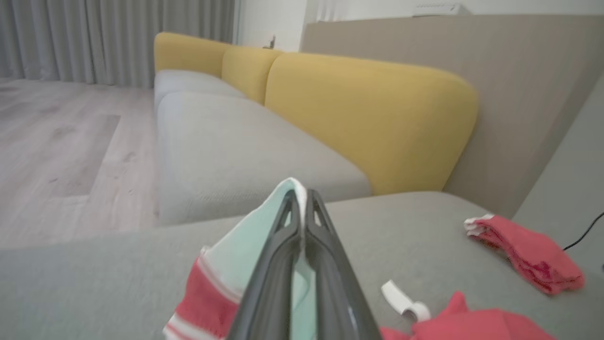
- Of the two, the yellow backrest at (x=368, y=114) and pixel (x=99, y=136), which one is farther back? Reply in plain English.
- As for the yellow backrest at (x=368, y=114) and pixel (x=99, y=136), the farther away is pixel (x=99, y=136).
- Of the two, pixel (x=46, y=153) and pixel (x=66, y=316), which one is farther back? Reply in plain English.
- As for pixel (x=46, y=153) and pixel (x=66, y=316), the farther away is pixel (x=46, y=153).
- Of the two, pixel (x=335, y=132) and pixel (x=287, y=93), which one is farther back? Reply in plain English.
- As for pixel (x=335, y=132) and pixel (x=287, y=93), the farther away is pixel (x=287, y=93).
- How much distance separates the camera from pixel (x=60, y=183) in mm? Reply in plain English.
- The distance from the camera to pixel (x=60, y=183) is 897 mm.
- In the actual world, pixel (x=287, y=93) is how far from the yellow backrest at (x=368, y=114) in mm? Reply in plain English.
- Pixel (x=287, y=93) and the yellow backrest at (x=368, y=114) are 619 mm apart.
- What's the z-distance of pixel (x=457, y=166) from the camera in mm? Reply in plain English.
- The range from the camera to pixel (x=457, y=166) is 815 mm.
